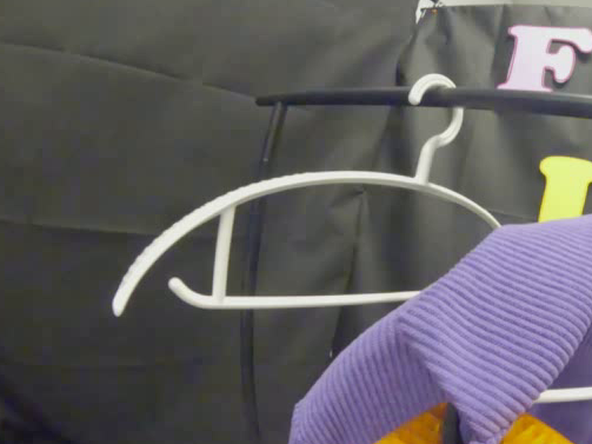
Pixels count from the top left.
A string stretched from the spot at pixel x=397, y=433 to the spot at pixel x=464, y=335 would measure 0.048 m.
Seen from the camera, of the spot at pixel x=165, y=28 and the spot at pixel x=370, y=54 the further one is the spot at pixel x=370, y=54.
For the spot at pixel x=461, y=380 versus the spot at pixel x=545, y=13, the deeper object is the spot at pixel x=545, y=13.
